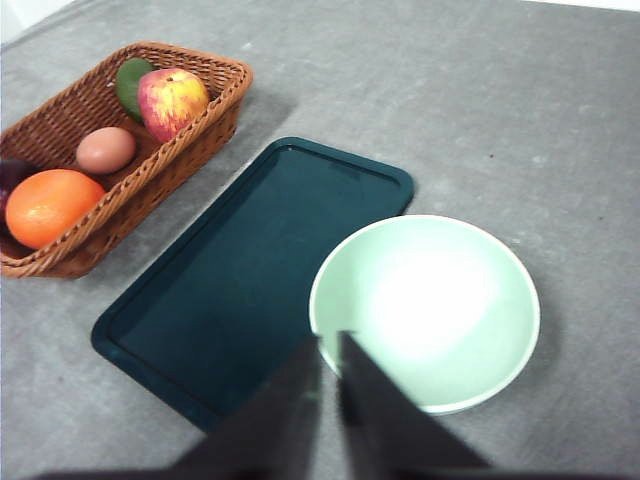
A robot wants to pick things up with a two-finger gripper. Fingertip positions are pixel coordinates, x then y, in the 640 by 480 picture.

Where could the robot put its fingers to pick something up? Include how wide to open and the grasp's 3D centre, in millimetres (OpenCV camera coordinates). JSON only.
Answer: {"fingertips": [[443, 284], [517, 246]], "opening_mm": 64, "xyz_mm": [110, 19, 326]}

